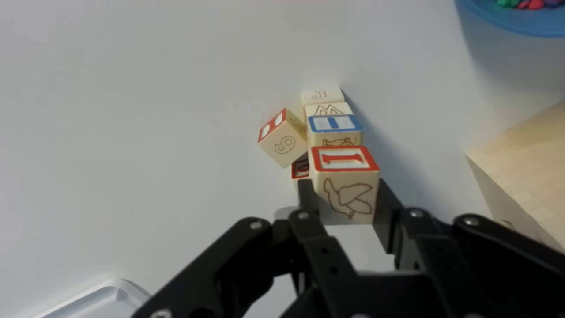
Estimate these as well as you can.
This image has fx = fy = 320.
<question>Is point <367, 266> in excess of 10 inches from the lens?</question>
<answer>Yes</answer>
<question>Is the small pale wooden cube at <347, 187> more than 10 inches from where the picture was taken?</question>
<answer>No</answer>
<question>Which is closer: point <337, 102>, point <226, 219>?</question>
<answer>Point <337, 102></answer>
<question>Is it point <433, 18> or point <50, 276> that's closer to the camera?</question>
<answer>Point <433, 18></answer>
<question>Estimate the distance from the camera to point <332, 125>. (in inches)</question>
<answer>Approximately 7.3 inches</answer>
